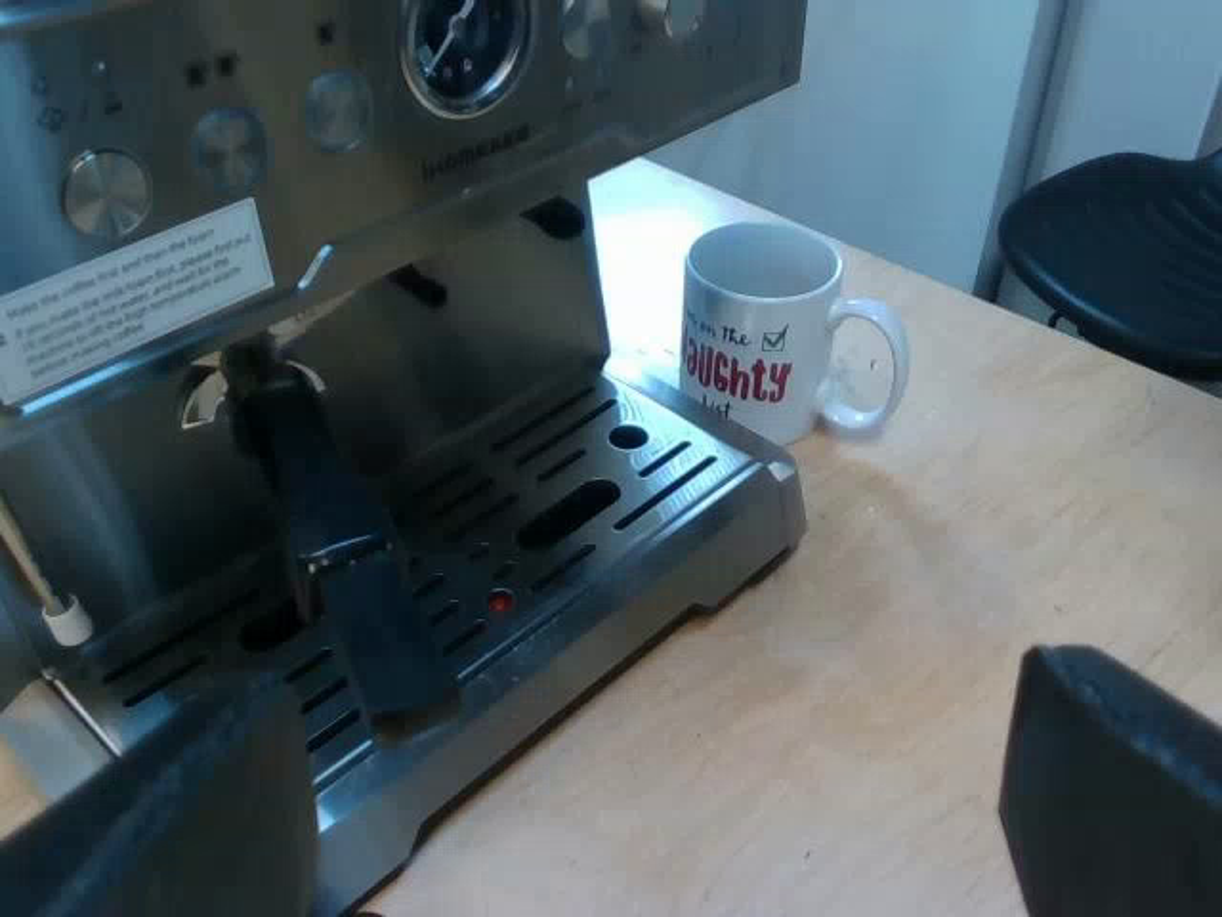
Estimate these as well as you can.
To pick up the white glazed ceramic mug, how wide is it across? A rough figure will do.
approximately 11 cm
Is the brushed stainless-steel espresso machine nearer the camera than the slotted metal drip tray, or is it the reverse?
the brushed stainless-steel espresso machine
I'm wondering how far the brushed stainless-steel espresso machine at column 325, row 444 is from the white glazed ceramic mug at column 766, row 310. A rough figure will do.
approximately 30 cm
